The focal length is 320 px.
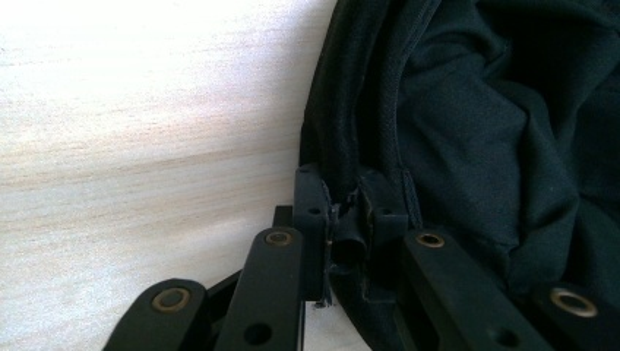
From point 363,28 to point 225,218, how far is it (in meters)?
0.081

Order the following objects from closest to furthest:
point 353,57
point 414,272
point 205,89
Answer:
point 414,272 < point 353,57 < point 205,89

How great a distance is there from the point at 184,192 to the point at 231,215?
0.019 metres

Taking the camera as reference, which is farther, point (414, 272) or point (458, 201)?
point (458, 201)

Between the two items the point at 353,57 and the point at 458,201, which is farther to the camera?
the point at 458,201

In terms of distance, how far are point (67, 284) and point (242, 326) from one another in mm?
87

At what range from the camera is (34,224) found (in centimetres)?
9.9

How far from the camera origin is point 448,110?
0.404 ft

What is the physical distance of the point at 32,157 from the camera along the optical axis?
99 millimetres

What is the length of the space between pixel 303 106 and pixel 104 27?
0.074 meters

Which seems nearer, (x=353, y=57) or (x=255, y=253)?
(x=255, y=253)

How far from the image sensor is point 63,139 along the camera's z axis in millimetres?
102

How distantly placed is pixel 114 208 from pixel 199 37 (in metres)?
0.068

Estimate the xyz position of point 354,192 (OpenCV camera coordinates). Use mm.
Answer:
(14, 5, 100)

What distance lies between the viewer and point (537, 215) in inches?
5.08

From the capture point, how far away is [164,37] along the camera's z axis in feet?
0.369

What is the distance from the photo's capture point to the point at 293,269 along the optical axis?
0.209 ft

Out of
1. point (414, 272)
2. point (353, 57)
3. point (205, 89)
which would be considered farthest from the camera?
point (205, 89)

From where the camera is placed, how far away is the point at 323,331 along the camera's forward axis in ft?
0.443

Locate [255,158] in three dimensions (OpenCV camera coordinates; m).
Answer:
(-0.022, -0.007, 0.124)

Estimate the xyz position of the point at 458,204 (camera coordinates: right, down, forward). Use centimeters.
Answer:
(5.6, 1.1, 12.0)

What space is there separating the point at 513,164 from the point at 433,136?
0.041 m

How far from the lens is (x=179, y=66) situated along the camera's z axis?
114 mm
